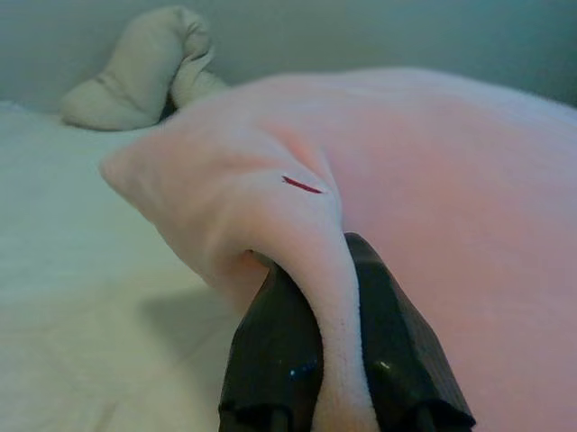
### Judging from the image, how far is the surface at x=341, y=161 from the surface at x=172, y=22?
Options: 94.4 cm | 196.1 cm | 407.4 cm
94.4 cm

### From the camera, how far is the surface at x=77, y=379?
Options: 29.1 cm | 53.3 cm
29.1 cm

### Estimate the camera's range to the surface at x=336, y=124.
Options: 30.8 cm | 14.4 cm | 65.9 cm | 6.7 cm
14.4 cm

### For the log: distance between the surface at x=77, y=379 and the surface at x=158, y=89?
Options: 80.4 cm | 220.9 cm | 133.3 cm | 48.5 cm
80.4 cm

